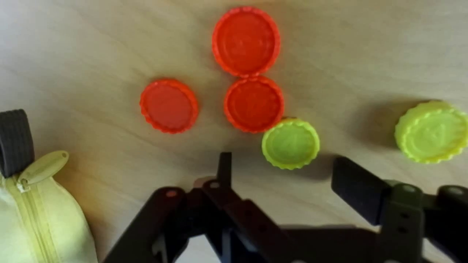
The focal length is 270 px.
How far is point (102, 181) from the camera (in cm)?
19.2
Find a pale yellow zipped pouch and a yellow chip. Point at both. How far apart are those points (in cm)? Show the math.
Pale yellow zipped pouch: at (43, 223), depth ≈ 16.9 cm
Yellow chip: at (291, 143), depth ≈ 15.1 cm
Difference across the image ≈ 16.0 cm
Depth difference = 16.9 - 15.1 = 1.8 cm
Straight-line distance = √(difference across the image² + depth difference²) = √(16.0² + 1.8²) = 16.1 cm
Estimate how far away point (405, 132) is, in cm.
13.5
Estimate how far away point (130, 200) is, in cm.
19.9
